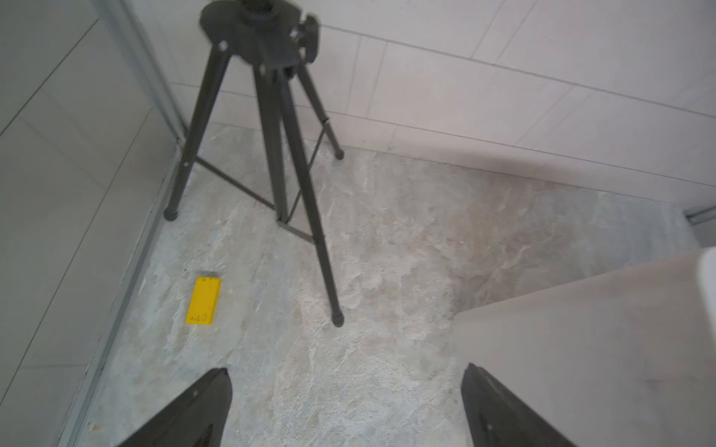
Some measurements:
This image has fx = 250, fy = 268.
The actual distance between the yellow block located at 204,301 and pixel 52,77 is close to twenty-seven centimetres.
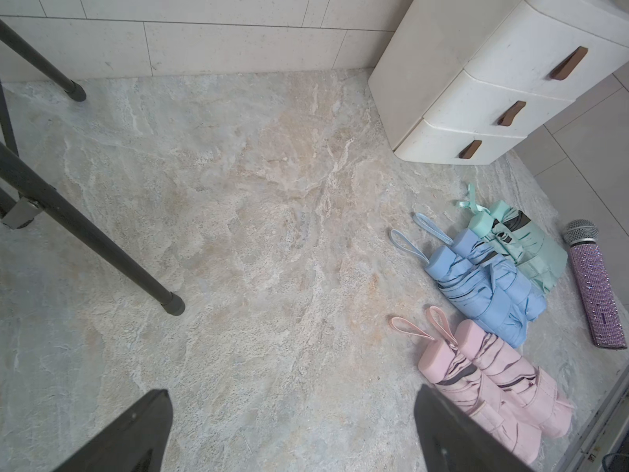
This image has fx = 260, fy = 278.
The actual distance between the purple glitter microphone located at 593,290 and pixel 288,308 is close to fifty-nine centimetres.
